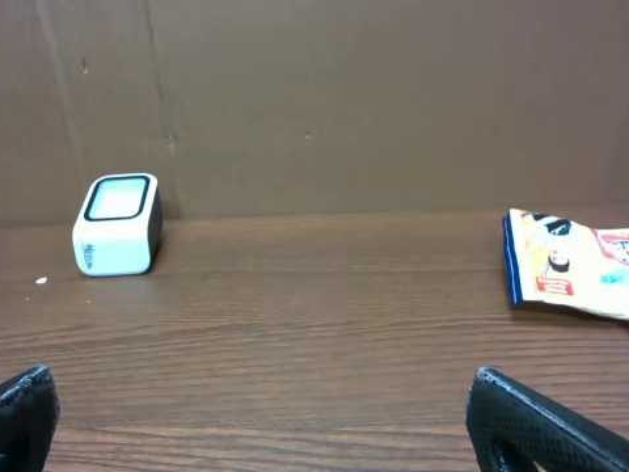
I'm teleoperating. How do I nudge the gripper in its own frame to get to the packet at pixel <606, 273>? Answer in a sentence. Measured from the fingertips in the gripper's frame, the packet at pixel <606, 273> lies 0.307 meters right, 0.116 meters down and 0.257 meters forward.
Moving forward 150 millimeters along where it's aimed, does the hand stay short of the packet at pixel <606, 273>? Yes.
